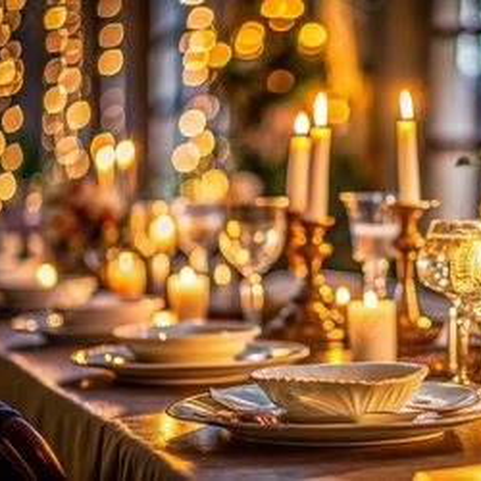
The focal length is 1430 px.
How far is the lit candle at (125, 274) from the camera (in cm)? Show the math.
Endpoints: (126, 250), (126, 298)
Real span ≈ 12.1 cm
Apparent span = 298 − 250 = 48 px
Depth = focal length × real span ÷ apparent span = 1430 × 12.1 ÷ 48 = 360.5 cm
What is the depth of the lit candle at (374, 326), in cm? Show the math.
Endpoints: (371, 290), (371, 361)
Real span ≈ 10.6 cm
Apparent span = 361 − 290 = 71 px
Depth = focal length × real span ÷ apparent span = 1430 × 10.6 ÷ 71 = 213.5 cm
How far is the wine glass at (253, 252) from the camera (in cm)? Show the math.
Endpoints: (271, 197), (250, 322)
Real span ≈ 24.2 cm
Apparent span = √((271 − 250)² + (322 − 197)²) = 127 px
Depth = focal length × real span ÷ apparent span = 1430 × 24.2 ÷ 127 = 272.5 cm
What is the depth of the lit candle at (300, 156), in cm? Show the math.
Endpoints: (302, 111), (295, 213)
Real span ≈ 19.3 cm
Apparent span = √((302 − 295)² + (213 − 111)²) = 102 px
Depth = focal length × real span ÷ apparent span = 1430 × 19.3 ÷ 102 = 270.6 cm
